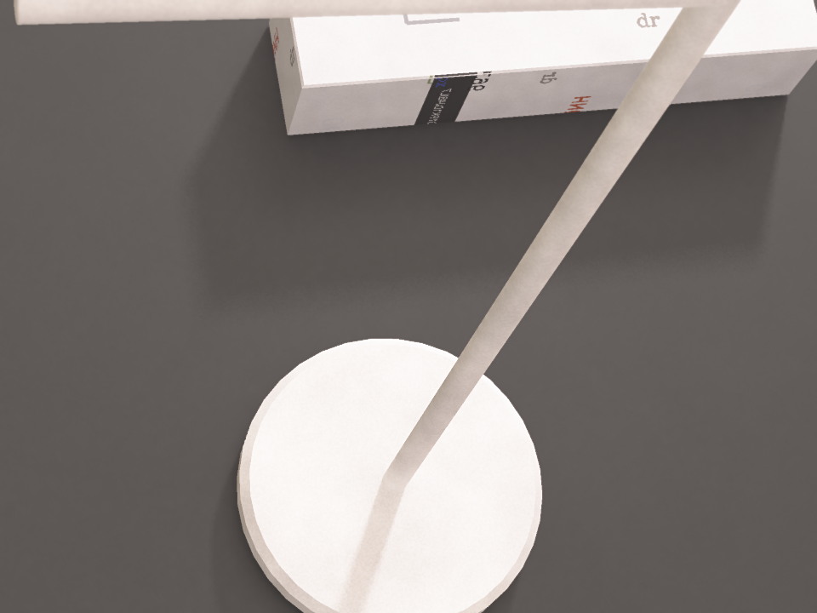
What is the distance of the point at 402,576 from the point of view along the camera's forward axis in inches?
26.35

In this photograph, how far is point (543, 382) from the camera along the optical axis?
0.72m

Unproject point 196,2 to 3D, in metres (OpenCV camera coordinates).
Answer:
(-0.035, -0.050, 0.343)

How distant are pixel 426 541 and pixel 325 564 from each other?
3.5 cm

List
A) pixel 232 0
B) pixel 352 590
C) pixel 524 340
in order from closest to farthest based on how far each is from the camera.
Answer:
pixel 232 0
pixel 352 590
pixel 524 340

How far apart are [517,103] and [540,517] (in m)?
0.15

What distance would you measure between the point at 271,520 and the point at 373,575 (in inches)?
1.47

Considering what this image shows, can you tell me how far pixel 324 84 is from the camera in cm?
69.8

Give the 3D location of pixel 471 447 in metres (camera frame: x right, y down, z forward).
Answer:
(0.021, 0.047, 0.689)

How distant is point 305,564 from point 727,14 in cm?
33.3

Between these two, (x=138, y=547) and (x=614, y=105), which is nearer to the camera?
(x=138, y=547)

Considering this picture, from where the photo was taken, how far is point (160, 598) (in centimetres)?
66.6

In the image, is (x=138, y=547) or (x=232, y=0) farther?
(x=138, y=547)

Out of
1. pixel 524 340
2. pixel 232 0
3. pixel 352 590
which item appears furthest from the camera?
pixel 524 340

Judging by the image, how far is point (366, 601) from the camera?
0.66 metres

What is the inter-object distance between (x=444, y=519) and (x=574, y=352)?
0.08m

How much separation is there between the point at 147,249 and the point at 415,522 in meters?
0.13

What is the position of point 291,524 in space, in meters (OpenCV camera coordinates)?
(-0.038, 0.071, 0.668)

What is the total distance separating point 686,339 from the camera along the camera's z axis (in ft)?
2.40

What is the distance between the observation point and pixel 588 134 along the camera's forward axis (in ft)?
2.48

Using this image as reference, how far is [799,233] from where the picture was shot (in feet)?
2.48

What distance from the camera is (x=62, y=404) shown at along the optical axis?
0.68m

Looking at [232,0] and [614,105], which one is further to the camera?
[614,105]
